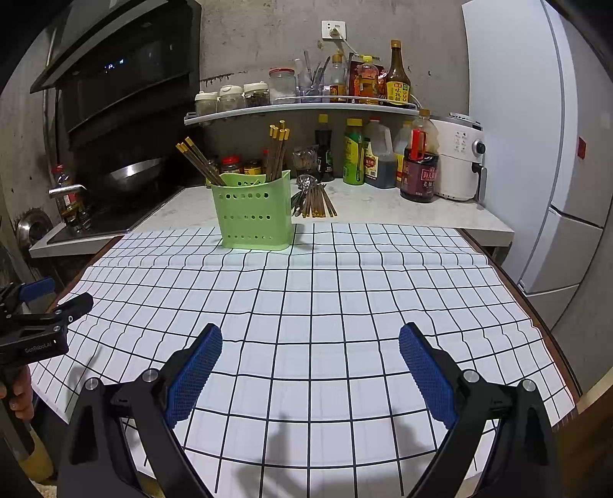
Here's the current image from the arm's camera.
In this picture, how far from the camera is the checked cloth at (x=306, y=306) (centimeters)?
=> About 31.5 centimeters
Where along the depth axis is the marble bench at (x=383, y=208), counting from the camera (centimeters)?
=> About 61.2 centimeters
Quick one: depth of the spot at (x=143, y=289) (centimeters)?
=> About 34.2 centimeters
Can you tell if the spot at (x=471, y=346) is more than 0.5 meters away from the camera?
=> No
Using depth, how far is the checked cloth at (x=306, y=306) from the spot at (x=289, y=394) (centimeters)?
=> About 12.9 centimeters
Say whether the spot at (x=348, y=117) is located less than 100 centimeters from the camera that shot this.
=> Yes
